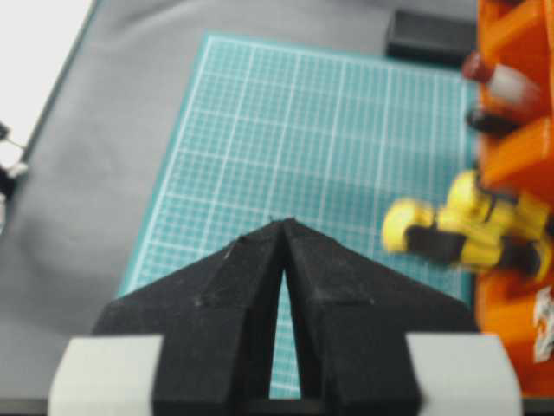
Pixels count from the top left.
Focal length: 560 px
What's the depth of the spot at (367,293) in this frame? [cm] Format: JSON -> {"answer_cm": 9.3}
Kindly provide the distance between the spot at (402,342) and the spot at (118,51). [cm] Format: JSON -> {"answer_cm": 55.1}
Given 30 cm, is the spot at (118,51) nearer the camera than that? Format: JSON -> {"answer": false}
